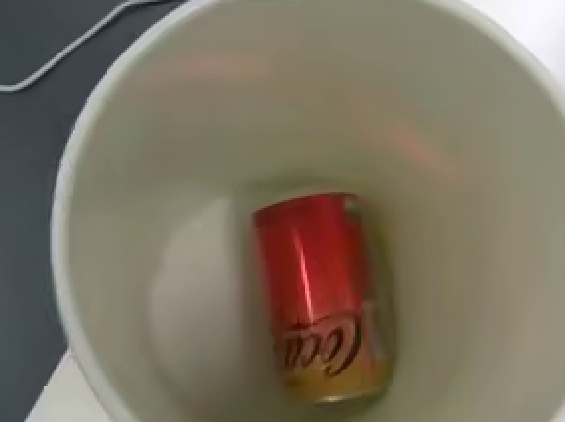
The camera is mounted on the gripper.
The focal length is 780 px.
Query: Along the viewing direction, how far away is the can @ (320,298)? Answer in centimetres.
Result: Estimated at 42.9 cm.
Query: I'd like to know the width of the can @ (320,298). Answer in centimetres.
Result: Around 5.9 cm, I'd say.
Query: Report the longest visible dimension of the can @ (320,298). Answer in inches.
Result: Roughly 4.5 in at its longest.
